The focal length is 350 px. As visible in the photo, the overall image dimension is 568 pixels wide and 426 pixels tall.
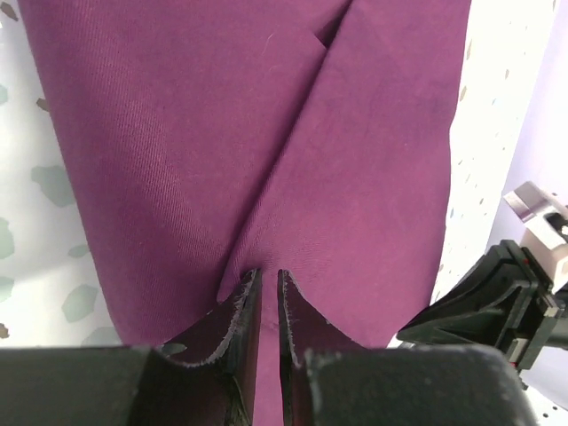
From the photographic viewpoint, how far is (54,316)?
0.15 m

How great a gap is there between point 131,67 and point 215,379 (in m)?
0.11

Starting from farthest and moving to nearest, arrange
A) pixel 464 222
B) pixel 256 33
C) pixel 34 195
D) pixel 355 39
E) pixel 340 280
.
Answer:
pixel 464 222, pixel 340 280, pixel 355 39, pixel 256 33, pixel 34 195

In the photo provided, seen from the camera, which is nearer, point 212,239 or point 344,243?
point 212,239

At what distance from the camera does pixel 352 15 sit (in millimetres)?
196

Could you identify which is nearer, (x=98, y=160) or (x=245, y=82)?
(x=98, y=160)

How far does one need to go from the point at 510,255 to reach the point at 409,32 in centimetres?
19.7

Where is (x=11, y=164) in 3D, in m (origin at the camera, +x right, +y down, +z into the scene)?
(-0.100, -0.018, 0.123)

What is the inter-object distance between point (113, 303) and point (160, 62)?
0.313 feet

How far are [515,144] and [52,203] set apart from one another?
26.48 inches

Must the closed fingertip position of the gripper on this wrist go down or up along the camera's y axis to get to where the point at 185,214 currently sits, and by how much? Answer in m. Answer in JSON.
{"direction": "up", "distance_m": 0.025}

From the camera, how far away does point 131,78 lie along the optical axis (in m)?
0.12

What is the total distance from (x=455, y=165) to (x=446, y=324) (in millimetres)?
212

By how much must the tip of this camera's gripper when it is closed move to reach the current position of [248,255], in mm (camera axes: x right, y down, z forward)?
(-10, -7, 9)

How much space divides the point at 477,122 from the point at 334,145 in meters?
0.33

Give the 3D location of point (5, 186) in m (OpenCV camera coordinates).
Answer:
(-0.103, -0.011, 0.124)

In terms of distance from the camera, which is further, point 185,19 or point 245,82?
point 245,82

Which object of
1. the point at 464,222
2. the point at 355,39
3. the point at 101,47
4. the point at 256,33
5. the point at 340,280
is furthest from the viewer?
the point at 464,222

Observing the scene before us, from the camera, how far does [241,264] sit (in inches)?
6.04

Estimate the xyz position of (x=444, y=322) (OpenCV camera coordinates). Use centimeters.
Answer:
(13.7, 9.5, 30.5)

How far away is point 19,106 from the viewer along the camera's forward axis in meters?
0.12

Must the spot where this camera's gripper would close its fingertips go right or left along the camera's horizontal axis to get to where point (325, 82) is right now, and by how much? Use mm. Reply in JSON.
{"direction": "right", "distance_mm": 27}

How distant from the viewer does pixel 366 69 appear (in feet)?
0.68

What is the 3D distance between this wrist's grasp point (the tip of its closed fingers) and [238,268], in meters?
0.01

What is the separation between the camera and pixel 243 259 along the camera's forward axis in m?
0.15

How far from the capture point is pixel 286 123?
0.557ft

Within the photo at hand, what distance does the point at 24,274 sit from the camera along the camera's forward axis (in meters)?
0.14
